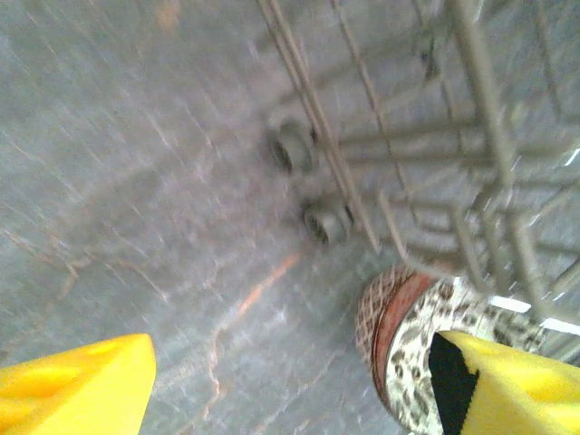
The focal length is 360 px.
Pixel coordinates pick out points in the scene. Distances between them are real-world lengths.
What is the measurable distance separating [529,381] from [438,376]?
0.071ft

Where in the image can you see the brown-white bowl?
[403,336]

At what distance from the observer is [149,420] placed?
221 mm

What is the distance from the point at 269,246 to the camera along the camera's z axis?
0.240 metres

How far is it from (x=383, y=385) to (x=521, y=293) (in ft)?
0.375

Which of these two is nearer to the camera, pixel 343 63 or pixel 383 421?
pixel 343 63

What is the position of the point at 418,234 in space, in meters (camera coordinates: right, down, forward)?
(0.107, 0.013, 0.288)

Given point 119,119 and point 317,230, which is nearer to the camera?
point 119,119

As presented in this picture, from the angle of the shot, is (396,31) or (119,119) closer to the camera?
(119,119)

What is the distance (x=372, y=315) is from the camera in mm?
215

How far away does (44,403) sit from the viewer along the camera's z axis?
0.060 meters

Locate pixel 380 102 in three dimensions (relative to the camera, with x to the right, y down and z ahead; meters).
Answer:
(0.070, -0.085, 0.262)

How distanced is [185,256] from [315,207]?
0.287ft

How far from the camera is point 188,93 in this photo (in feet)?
0.694

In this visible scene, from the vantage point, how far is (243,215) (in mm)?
232

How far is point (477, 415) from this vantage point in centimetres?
7.1

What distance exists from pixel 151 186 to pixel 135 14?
0.096 meters

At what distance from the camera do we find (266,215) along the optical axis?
0.238m
